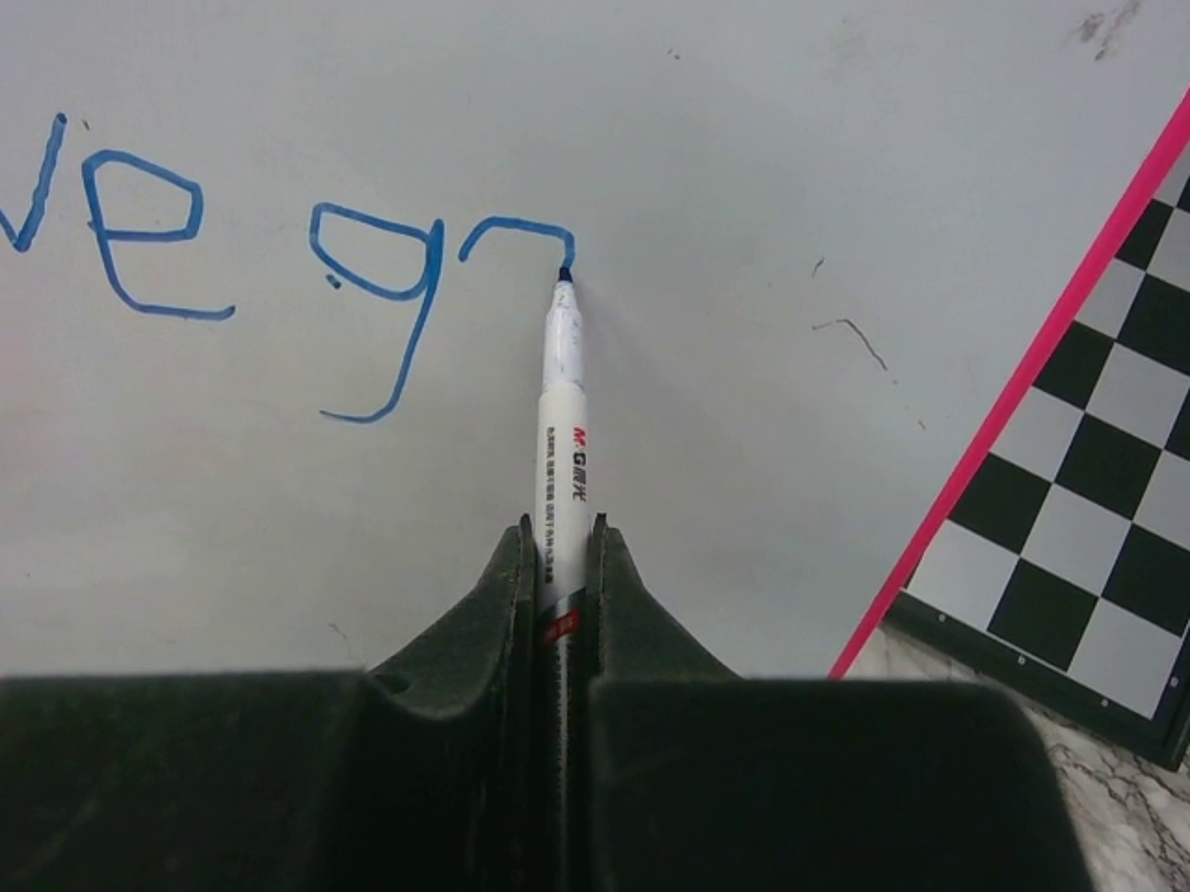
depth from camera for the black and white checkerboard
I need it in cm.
30.1

